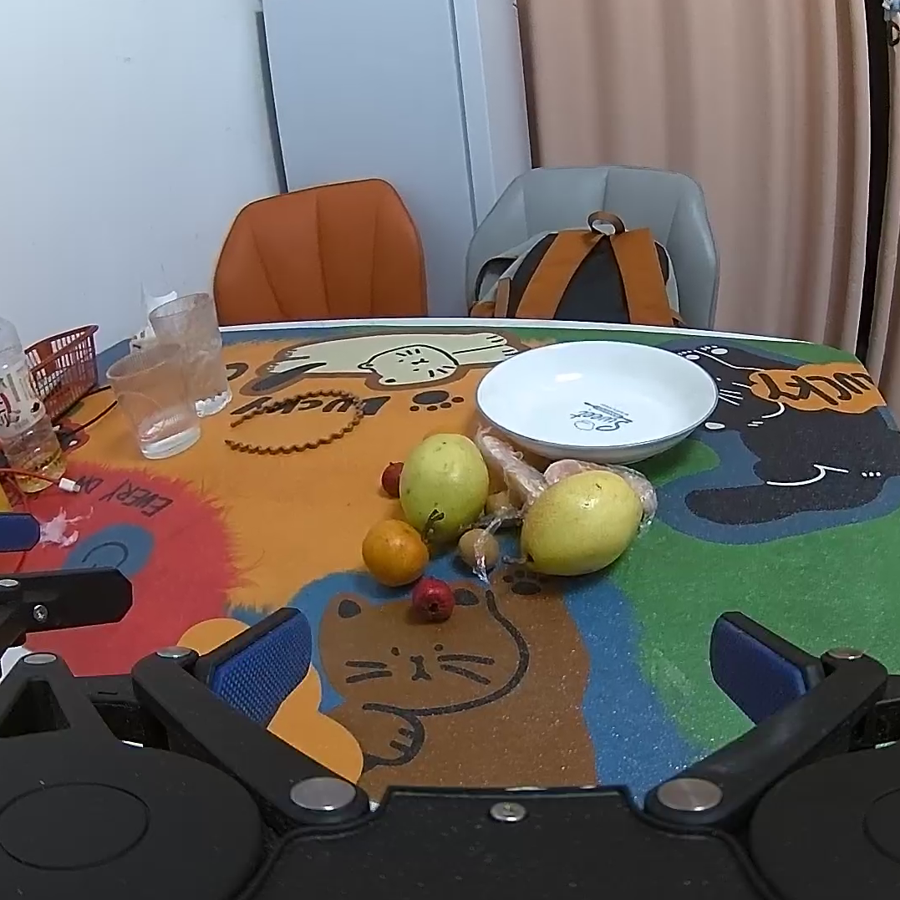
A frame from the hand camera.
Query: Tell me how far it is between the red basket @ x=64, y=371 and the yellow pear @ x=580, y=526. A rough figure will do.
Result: The distance is about 86 cm.
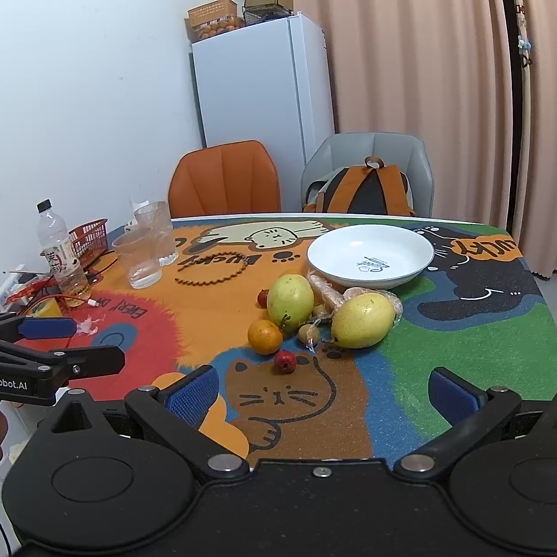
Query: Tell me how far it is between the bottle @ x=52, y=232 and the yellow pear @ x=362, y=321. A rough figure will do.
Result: The distance is about 59 cm.
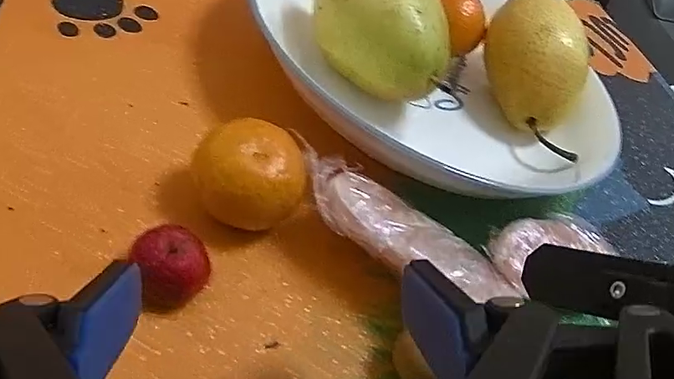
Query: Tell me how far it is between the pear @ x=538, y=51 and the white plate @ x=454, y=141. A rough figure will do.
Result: The distance is about 6 cm.
